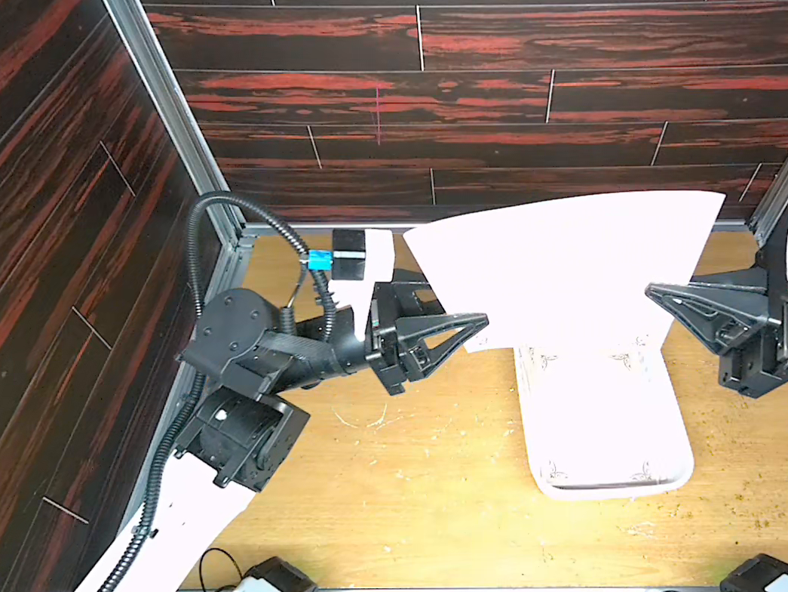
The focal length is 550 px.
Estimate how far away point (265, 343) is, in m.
0.409
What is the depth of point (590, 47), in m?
0.926
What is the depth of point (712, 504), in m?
0.856
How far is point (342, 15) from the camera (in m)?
0.882
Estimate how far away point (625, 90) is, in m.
0.984
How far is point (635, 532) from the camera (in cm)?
83.1
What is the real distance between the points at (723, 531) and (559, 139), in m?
0.730
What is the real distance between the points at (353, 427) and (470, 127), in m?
0.582
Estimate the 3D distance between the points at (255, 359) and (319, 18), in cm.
68.5
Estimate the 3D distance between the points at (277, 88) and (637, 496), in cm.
91.8
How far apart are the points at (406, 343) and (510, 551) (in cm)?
52.0
